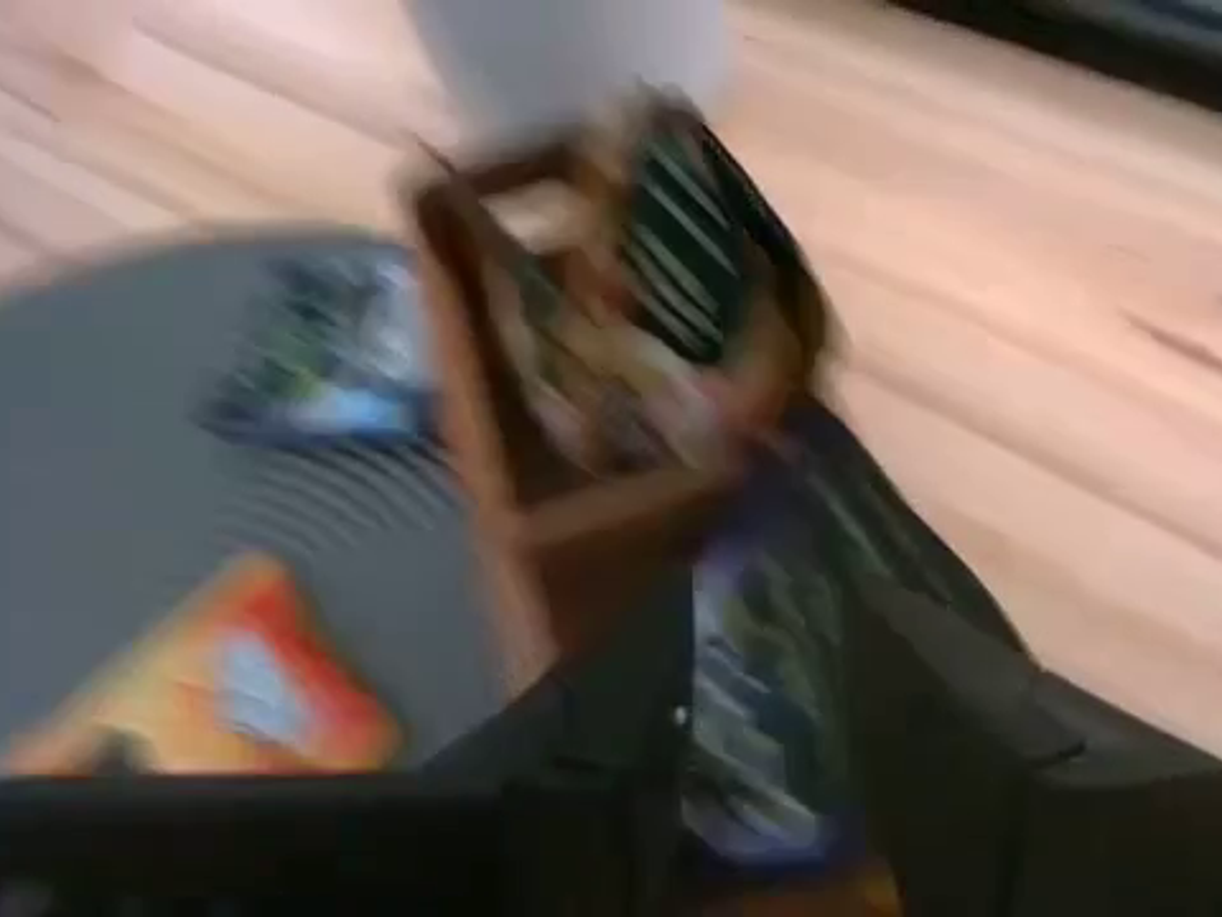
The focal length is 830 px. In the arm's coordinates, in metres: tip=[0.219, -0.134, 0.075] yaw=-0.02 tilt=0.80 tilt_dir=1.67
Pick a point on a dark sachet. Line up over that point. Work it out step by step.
Dark sachet: pixel (765, 689)
Where the gripper would land: (780, 641)
Error right in the picture ≈ -0.002 m
Error up in the picture ≈ -0.007 m
Picture right, in the arm's axes = (cos(yaw), sin(yaw)) = (cos(-0.02), sin(-0.02)) = (1.000, -0.020)
Picture up, in the arm's axes = (-sin(yaw), cos(yaw)) = (0.020, 1.000)
Move = error right × picture right + error up × picture up = -0.002 × (1.000, -0.020) + (-0.007) × (0.020, 1.000) = (-0.002, -0.007) m
Goal = tip + move = (0.219, -0.134) + (-0.002, -0.007) = (0.217, -0.141) m
Length of the move = √((-0.002)² + (-0.007)²) = 0.007 m
Lined up before the move (within 0.02 m)? 0.007 < 0.02, so yes
